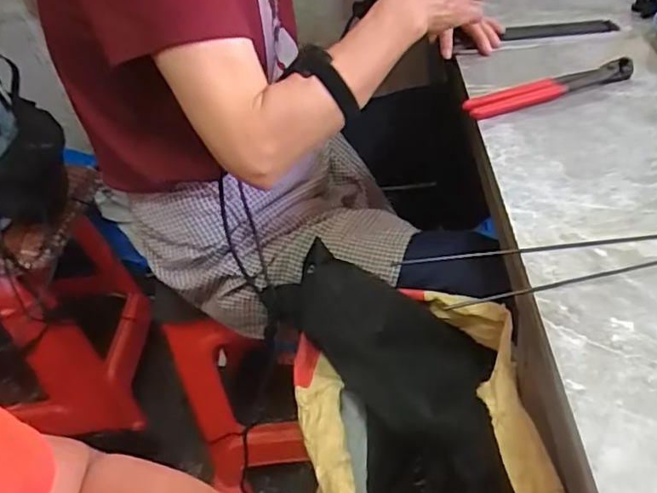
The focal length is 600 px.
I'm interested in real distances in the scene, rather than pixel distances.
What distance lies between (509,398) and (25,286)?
2.928ft

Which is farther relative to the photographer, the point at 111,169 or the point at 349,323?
the point at 111,169

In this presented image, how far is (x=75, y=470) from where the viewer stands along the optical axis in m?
0.348

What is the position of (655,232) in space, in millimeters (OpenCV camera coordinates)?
(264, -12, 457)

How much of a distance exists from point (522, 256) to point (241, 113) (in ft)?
1.024

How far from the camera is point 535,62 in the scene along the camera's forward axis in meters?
0.771

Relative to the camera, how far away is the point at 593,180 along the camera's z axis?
0.530 m

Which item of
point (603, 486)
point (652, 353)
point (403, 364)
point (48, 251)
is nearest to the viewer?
point (603, 486)

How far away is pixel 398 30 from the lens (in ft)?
2.032

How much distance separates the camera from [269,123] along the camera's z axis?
2.030 ft

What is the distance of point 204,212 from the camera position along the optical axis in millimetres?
773

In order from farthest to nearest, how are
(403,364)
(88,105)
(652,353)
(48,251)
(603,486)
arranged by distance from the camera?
(48,251)
(88,105)
(403,364)
(652,353)
(603,486)

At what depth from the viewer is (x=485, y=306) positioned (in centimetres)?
64.2

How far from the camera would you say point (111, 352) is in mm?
1342

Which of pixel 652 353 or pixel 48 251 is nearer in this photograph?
pixel 652 353

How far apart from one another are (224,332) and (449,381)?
42.9 centimetres

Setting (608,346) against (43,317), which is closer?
(608,346)

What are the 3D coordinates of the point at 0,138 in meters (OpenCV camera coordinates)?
(-0.564, -0.186, 1.134)

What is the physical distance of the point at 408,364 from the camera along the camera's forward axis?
637 millimetres

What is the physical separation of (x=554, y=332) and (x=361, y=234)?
396mm

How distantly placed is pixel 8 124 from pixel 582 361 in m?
1.095

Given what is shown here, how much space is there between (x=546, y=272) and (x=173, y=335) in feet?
2.247

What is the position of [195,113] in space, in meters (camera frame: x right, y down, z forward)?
(-0.128, -0.130, 0.616)
